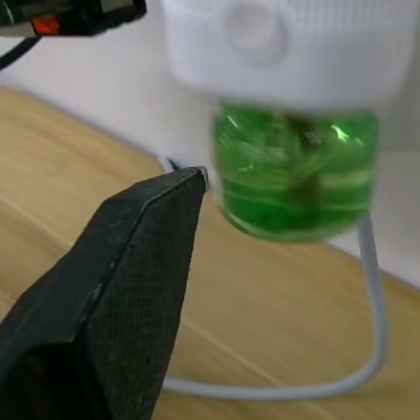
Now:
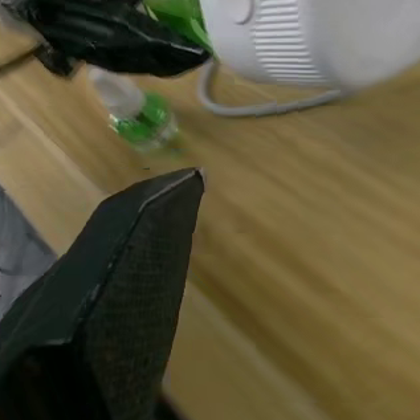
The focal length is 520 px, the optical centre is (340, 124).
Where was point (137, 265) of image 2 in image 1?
on the gripper
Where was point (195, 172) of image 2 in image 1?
on the gripper
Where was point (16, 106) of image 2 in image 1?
out of view
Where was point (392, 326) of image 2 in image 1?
out of view
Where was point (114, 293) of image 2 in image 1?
on the gripper
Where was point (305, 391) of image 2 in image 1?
out of view
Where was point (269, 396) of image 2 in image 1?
out of view
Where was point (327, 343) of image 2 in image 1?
out of view
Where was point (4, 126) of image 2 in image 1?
out of view
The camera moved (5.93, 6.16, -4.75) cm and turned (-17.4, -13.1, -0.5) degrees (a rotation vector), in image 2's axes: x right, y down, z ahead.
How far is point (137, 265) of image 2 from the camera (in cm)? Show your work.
Match in image 1: it moves with the camera, so can't triangulate
Depth: about 7.1 cm
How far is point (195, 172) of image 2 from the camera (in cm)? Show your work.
Match in image 1: it moves with the camera, so can't triangulate
Depth: about 9.9 cm
